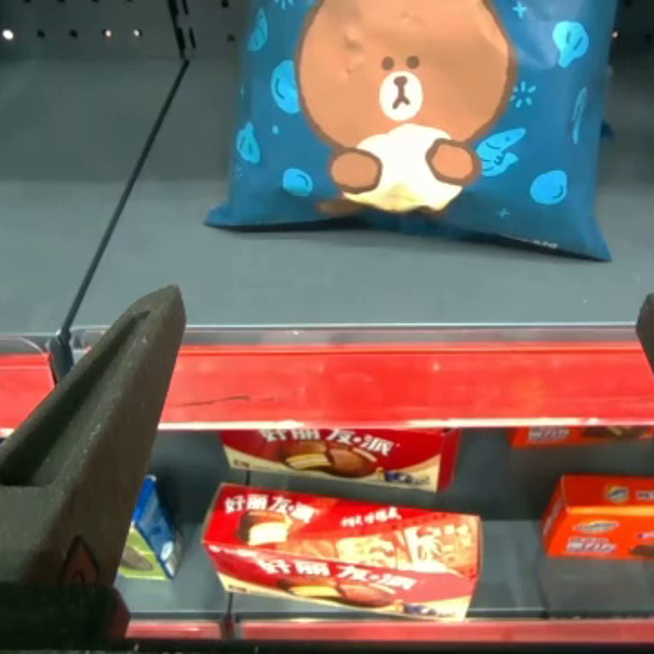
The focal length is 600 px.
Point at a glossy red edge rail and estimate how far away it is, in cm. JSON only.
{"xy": [395, 380], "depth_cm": 28.7}
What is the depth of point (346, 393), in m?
0.289
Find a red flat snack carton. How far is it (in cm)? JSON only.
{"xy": [338, 533], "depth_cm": 54.5}
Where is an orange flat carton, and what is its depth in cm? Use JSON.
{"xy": [622, 518], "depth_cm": 60.5}
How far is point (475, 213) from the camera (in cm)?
28.5
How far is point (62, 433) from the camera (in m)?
0.086
